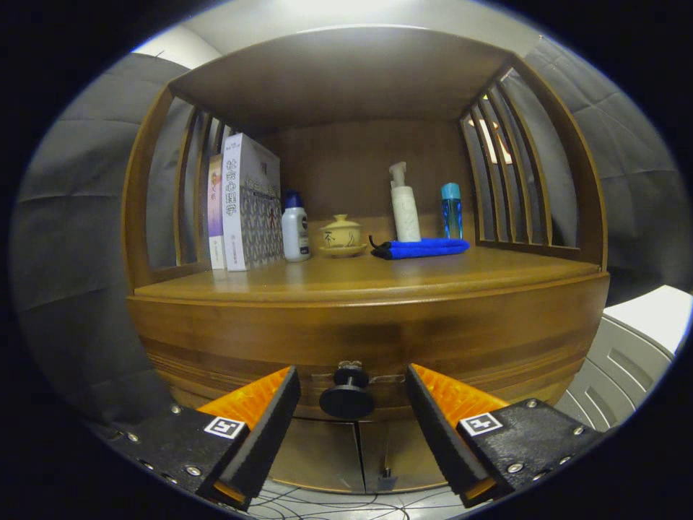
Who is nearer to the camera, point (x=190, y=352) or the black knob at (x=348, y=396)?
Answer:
The black knob at (x=348, y=396)
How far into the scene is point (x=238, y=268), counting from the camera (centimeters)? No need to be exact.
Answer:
Approx. 32 cm
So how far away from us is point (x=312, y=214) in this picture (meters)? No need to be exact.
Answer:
Approx. 0.52 m
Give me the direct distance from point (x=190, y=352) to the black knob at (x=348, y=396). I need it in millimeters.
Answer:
Approx. 177 mm
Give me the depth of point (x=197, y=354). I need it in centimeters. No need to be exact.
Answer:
Approx. 19 cm
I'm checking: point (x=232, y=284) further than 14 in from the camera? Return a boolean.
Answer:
False
